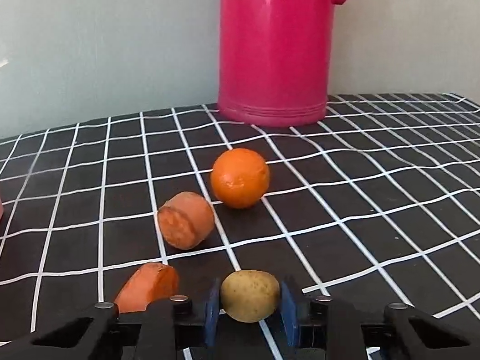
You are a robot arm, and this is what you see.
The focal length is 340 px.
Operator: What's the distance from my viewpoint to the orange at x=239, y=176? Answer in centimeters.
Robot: 21.4
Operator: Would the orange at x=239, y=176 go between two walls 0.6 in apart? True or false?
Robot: False.
